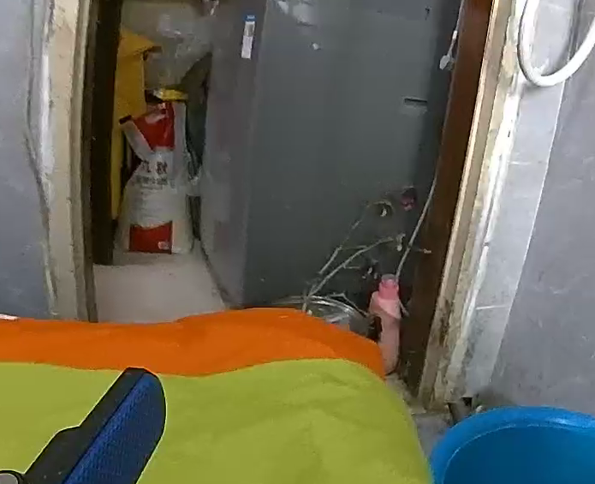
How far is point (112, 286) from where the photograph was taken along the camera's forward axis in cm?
145.3

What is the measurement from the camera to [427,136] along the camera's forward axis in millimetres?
1242

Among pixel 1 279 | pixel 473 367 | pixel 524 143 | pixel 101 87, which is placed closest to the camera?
pixel 1 279

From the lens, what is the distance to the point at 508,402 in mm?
1009

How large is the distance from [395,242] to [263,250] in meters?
0.31

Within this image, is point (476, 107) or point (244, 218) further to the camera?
point (244, 218)

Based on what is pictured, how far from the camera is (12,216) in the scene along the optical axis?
0.68 metres

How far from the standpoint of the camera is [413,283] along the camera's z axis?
43.51 inches

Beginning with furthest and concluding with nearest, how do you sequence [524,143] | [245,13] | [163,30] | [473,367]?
[163,30]
[245,13]
[473,367]
[524,143]

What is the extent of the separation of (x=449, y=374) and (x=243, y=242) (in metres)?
0.55

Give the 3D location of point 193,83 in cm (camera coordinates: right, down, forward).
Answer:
(-34.7, -50.6, 163.2)

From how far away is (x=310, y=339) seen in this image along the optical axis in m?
0.39

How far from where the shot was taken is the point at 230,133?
1.28 meters

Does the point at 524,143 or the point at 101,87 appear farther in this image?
the point at 101,87

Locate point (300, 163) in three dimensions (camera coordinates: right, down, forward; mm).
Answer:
(6, -176, 1173)

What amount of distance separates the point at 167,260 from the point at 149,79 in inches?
23.30

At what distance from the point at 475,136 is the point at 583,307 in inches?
14.23

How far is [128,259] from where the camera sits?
63.85 inches

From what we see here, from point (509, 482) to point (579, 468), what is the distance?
0.245 ft

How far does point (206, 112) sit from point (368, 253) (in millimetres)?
673

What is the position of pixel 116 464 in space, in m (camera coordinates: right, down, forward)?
(-0.037, 0.043, 0.092)

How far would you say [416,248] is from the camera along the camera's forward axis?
1143mm

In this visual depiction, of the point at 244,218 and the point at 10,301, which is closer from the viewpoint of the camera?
the point at 10,301
